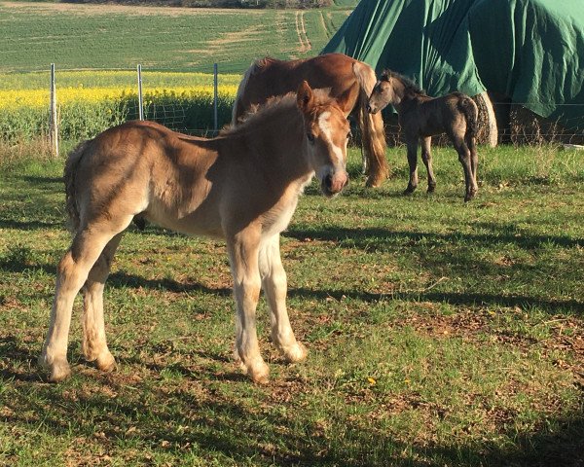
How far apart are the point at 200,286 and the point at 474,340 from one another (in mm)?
2836

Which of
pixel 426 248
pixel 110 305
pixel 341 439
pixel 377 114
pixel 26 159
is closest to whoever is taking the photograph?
pixel 341 439

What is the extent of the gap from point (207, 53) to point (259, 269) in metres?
51.3

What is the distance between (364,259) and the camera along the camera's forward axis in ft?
30.0

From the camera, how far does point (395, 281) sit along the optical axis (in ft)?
27.3

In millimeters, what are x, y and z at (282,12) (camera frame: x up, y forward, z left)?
(18901, 71688, 789)

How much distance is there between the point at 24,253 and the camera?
355 inches

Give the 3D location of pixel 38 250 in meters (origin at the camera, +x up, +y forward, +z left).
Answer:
(-0.19, 9.48, 2.86)

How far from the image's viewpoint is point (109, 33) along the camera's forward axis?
208ft

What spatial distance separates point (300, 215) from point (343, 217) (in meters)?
0.64

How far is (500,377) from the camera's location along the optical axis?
5.82m

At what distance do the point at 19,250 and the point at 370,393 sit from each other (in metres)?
4.97

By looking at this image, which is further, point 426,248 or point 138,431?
point 426,248

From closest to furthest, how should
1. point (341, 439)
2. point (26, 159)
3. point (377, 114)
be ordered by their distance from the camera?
point (341, 439) < point (377, 114) < point (26, 159)

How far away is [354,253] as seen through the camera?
9.48 metres

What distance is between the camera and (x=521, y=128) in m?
18.4

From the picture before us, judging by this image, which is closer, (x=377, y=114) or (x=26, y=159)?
(x=377, y=114)

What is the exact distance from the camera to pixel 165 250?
9.69m

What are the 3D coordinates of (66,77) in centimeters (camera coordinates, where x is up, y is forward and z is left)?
(724, 3891, 1044)

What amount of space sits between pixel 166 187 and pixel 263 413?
172 centimetres

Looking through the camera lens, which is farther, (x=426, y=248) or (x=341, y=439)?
(x=426, y=248)

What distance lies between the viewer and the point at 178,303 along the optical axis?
25.1 ft

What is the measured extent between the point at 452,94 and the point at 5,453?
982 cm
